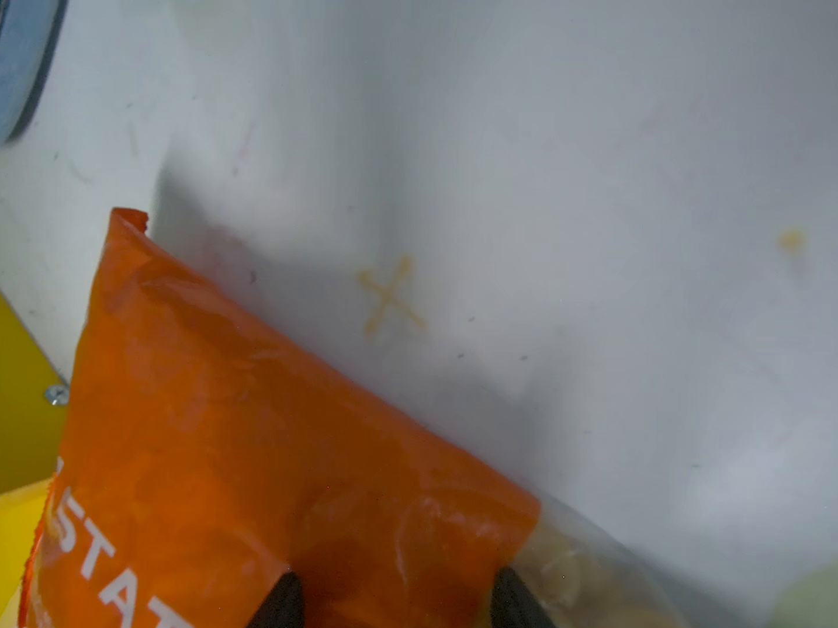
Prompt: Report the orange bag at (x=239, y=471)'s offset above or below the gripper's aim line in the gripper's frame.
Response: Move the gripper 2.4 centimetres up.

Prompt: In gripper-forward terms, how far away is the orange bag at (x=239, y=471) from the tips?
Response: Looks like 1.1 centimetres.

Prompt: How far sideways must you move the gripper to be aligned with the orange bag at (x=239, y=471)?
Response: Roughly 3.4 centimetres left.

